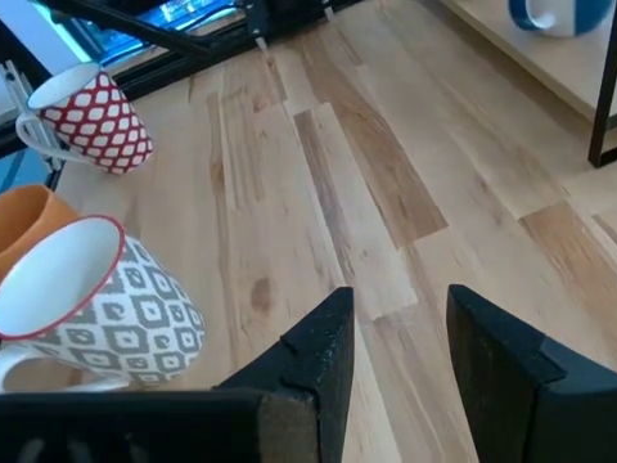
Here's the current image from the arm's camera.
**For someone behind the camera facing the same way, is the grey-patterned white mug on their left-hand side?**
Yes

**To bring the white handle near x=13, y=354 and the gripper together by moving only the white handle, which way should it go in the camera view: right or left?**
Right

